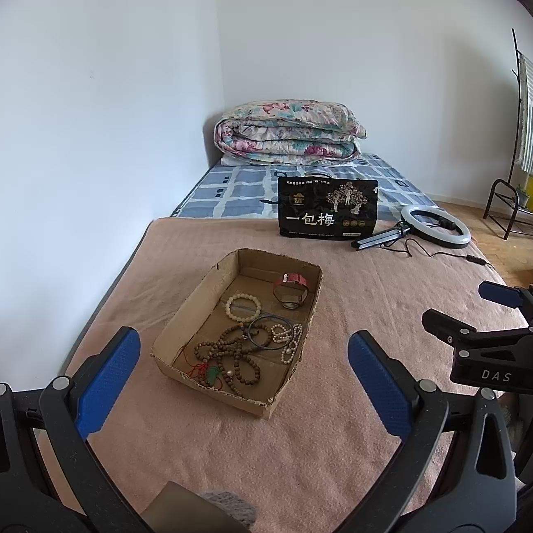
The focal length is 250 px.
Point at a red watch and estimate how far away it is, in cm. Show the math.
Position in the image: (292, 298)
Opposite edges: (279, 301), (305, 278)
Apparent size = sqrt((305 - 279)^2 + (301 - 278)^2) = 35 px
Actual size ≈ 5.8 cm
Distance = focal length * actual size / apparent size = 250 * 5.8 / 35 = 41.4 cm
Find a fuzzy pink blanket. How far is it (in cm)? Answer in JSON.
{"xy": [305, 465], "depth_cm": 21.2}
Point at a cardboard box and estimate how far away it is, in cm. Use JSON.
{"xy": [200, 319], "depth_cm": 39.5}
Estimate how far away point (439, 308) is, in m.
0.370
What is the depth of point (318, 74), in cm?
123.9
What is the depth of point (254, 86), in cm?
134.5
